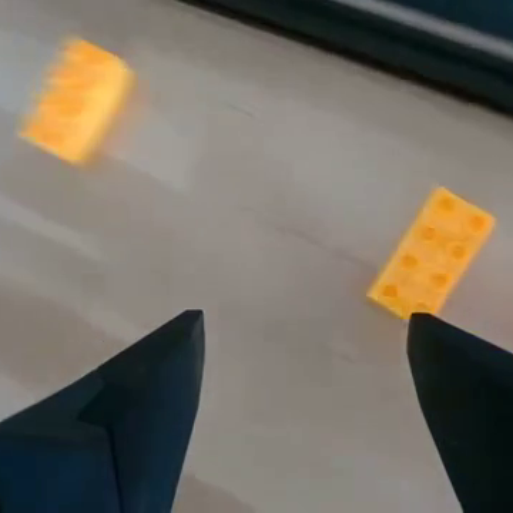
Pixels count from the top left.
Q: Lateral offset, tool tip to the yellow-orange block (inches)? Spell it out.
A: Three inches right
Q: Looking down the gripper's axis, how far ahead of the tips is the yellow-orange block (inches)? Spell it out.
A: Five inches
